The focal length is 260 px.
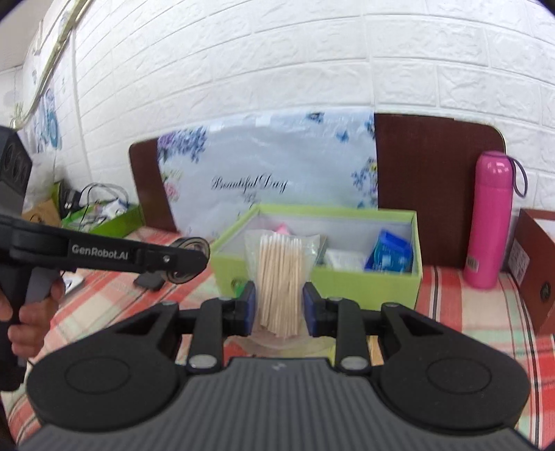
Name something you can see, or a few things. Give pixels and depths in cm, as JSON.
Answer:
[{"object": "pink flask", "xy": [491, 219], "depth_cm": 26.4}]

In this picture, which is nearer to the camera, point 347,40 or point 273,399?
point 273,399

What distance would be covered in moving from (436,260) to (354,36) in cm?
39.3

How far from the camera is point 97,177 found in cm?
81.8

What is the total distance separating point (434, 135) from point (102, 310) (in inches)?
24.81

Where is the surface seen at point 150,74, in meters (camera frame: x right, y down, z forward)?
(-0.323, -0.379, 0.513)

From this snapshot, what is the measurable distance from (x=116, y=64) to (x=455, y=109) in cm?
85.3

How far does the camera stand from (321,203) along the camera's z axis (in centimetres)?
43.8

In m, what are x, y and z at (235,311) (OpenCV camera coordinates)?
(-0.017, 0.034, 0.096)

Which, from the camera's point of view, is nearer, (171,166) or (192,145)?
(192,145)

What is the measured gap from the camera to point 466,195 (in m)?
0.319

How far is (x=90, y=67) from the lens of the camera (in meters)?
0.609

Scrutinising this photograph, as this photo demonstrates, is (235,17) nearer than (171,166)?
Yes

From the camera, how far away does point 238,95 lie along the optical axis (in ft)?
1.460

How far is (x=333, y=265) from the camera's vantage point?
36.2 centimetres

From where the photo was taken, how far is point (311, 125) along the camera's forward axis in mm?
390

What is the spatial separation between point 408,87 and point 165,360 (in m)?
0.422

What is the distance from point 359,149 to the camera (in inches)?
14.65
